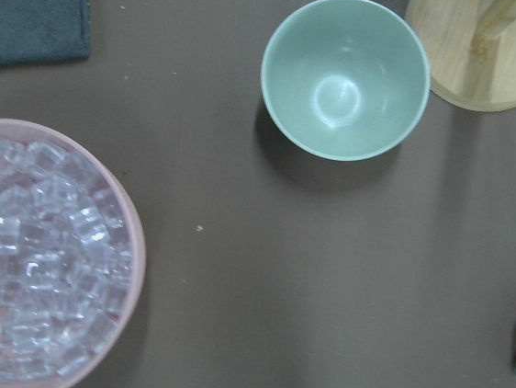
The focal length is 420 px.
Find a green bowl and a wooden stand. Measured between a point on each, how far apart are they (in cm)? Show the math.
Green bowl: at (345, 78), depth ≈ 38.5 cm
Wooden stand: at (492, 34), depth ≈ 37.3 cm
Difference across the image ≈ 13.3 cm
Depth difference = 38.5 - 37.3 = 1.2 cm
Straight-line distance = √(difference across the image² + depth difference²) = √(13.3² + 1.2²) = 13.4 cm
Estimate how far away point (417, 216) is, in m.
0.385
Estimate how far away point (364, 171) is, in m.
0.389
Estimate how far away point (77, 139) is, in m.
0.395
